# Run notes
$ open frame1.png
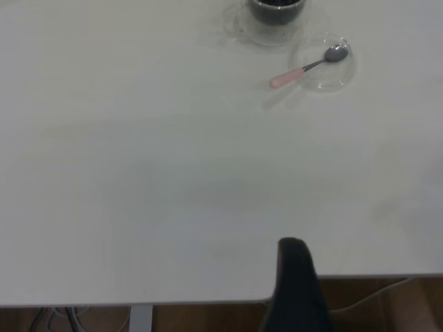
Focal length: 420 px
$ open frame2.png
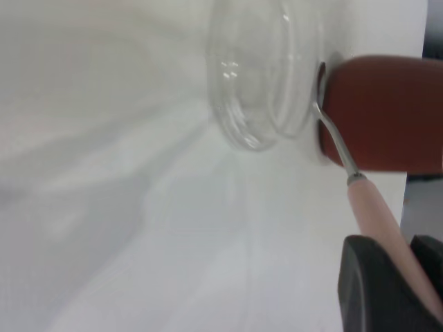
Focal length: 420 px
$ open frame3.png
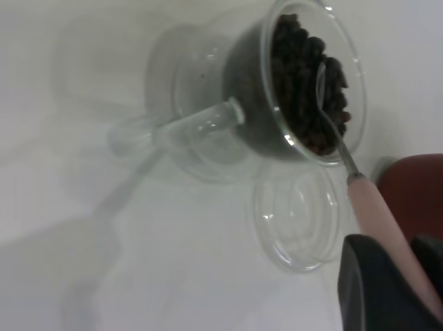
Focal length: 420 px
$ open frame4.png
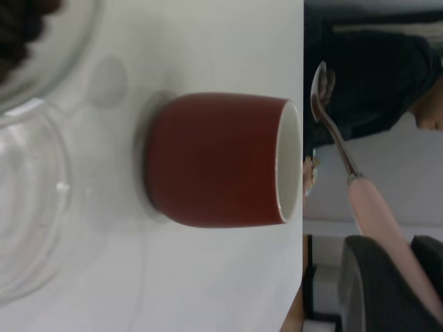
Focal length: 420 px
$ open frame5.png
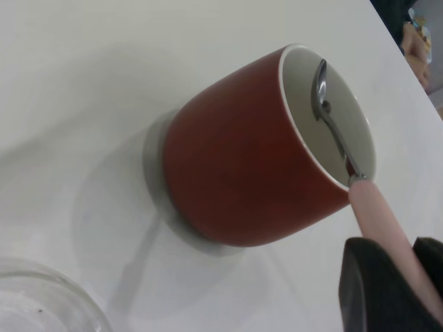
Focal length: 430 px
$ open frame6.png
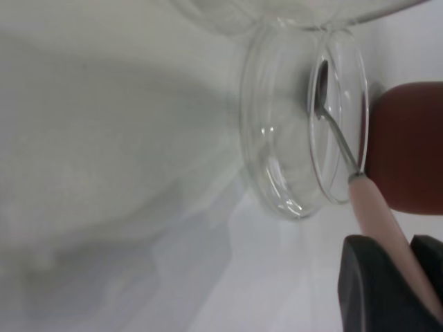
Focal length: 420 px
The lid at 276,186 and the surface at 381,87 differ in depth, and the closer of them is the lid at 276,186.
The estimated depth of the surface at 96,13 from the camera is 10.8cm.
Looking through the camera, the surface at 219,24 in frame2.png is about 19.7cm away.
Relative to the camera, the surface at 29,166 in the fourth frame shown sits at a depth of 19.0cm.
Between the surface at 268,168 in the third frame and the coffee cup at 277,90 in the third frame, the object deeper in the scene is the surface at 268,168 in the third frame.
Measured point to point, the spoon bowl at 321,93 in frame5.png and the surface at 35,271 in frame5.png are 16.6cm apart.
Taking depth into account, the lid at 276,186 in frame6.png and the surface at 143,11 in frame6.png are 10.2cm apart.
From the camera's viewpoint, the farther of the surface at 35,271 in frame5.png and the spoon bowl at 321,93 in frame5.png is the spoon bowl at 321,93 in frame5.png.
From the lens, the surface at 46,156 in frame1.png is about 52.4cm away.
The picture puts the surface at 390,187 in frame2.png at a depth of 69.7cm.
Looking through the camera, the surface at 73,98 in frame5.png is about 22.4cm away.
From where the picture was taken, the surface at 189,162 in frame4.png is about 25.7cm away.
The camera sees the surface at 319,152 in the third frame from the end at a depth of 161.9cm.
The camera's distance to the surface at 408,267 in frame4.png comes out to 10.6cm.
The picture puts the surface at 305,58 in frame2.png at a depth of 29.3cm.
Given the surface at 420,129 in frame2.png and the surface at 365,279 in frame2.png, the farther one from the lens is the surface at 420,129 in frame2.png.
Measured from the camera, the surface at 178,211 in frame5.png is 24.3cm away.
